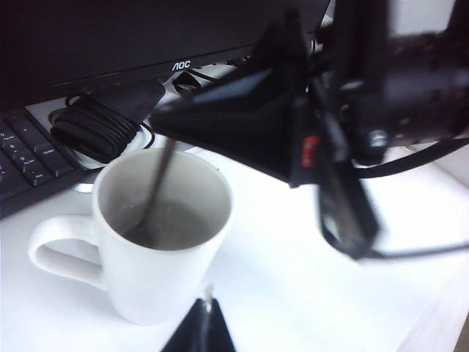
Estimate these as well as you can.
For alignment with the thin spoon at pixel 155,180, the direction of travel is left.
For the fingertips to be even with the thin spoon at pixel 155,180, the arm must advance 5.2 inches.
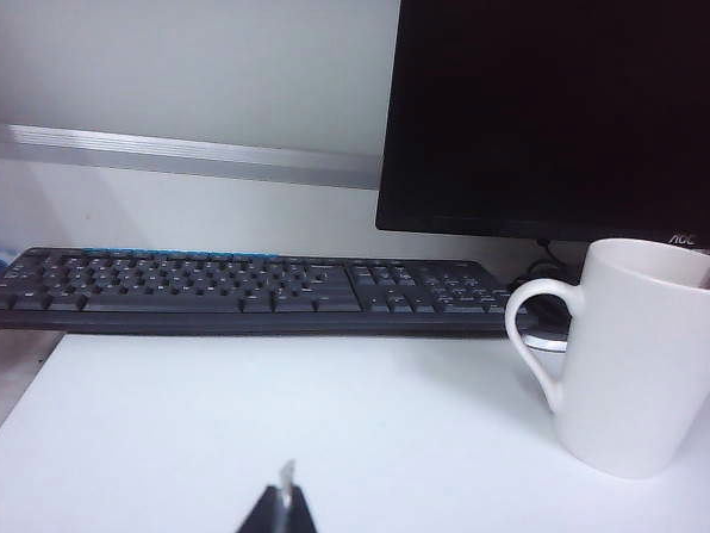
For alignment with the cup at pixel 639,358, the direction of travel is right.
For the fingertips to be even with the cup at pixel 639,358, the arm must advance 6.7 inches.
